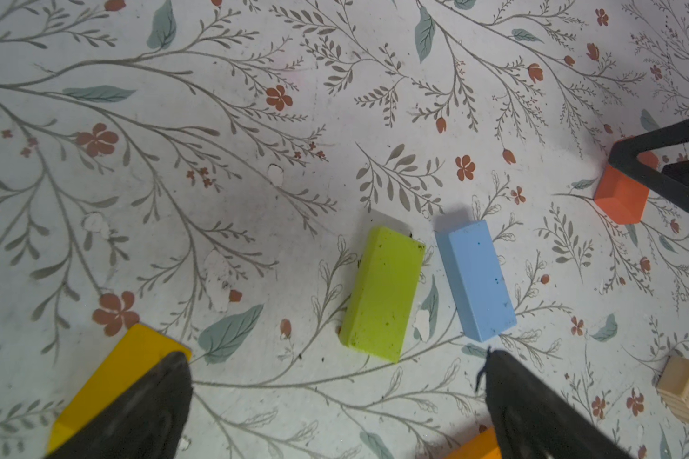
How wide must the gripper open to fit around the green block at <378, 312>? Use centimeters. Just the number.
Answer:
3.2
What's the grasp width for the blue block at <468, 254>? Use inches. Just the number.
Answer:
1.2
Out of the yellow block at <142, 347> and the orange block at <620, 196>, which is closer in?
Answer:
yellow block
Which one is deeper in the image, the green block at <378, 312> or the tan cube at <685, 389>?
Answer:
tan cube
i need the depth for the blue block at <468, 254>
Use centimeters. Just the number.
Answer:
18.5
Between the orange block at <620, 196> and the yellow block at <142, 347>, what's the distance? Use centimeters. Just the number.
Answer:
31.2
